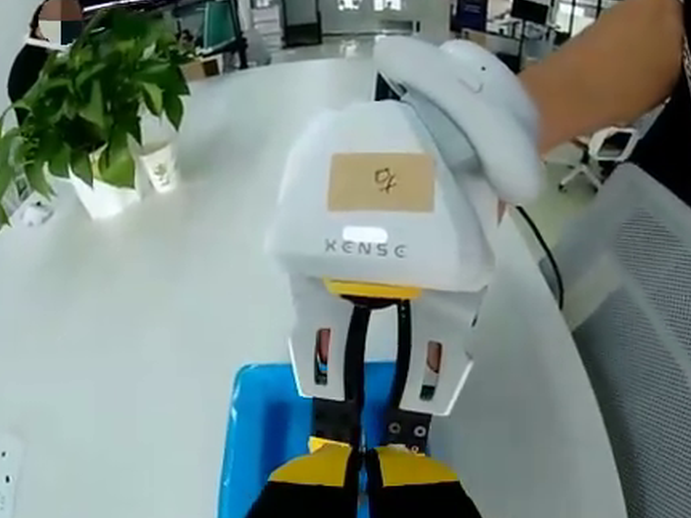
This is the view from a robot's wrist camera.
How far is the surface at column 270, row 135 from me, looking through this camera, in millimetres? Its depth is about 650 mm.
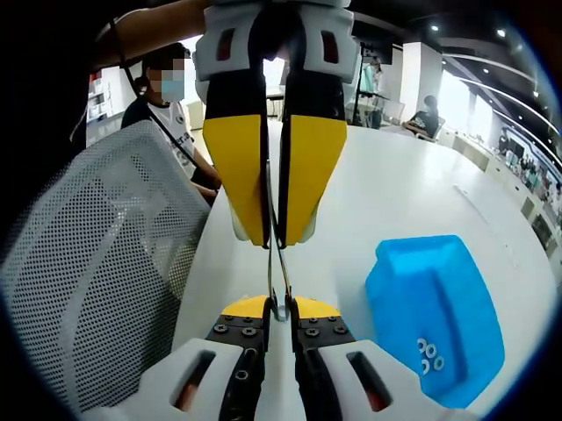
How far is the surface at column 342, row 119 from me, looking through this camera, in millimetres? Its depth is about 57 mm.
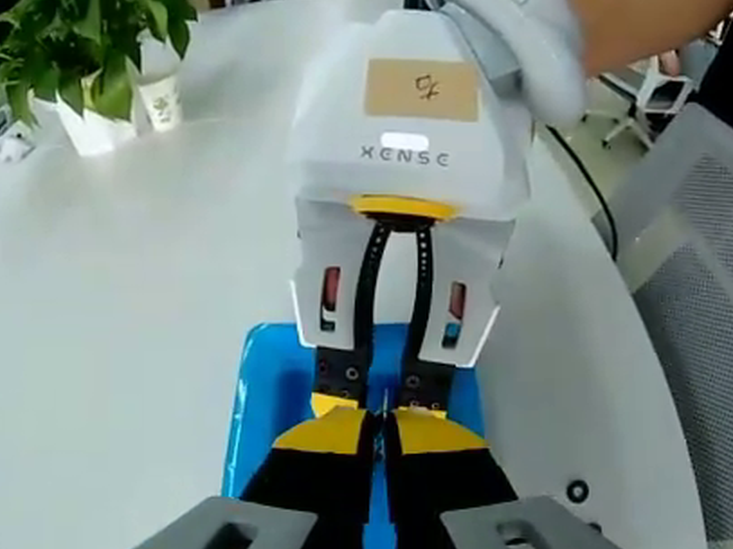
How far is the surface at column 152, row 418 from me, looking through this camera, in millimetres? Its depth is about 215 mm.
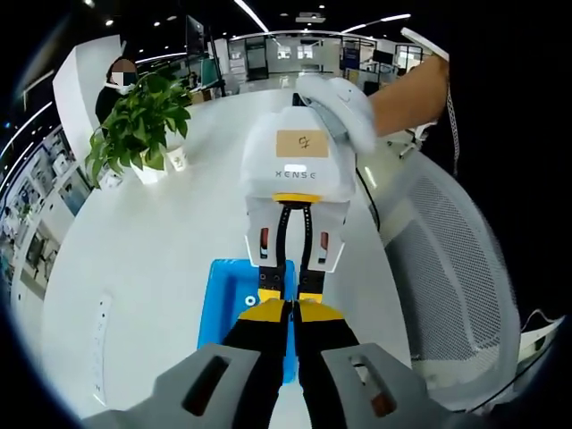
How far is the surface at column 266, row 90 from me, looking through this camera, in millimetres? Its depth is about 1308 mm.
